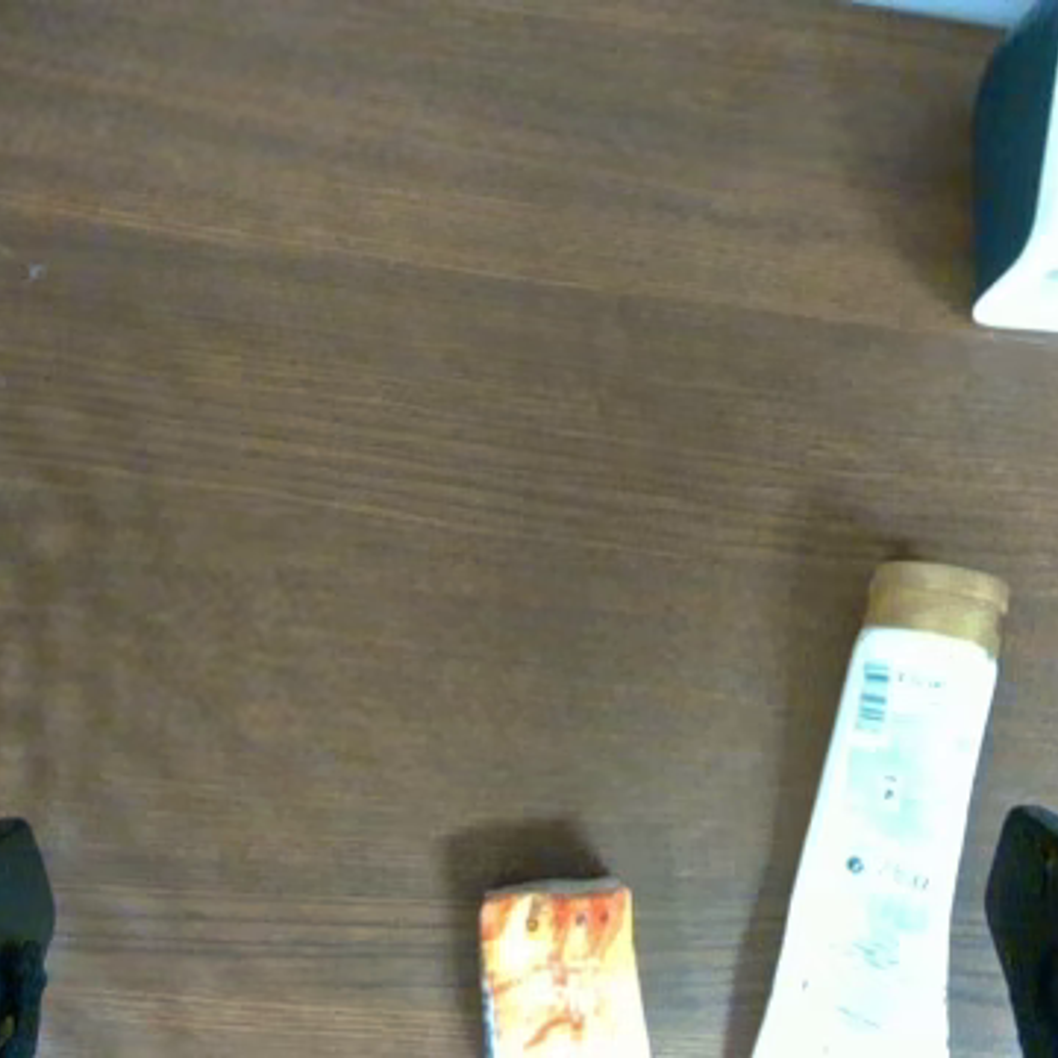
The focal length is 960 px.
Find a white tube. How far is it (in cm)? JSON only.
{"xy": [859, 985], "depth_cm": 34.0}
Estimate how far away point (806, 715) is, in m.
0.376
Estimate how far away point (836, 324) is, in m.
0.401
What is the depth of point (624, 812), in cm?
36.4
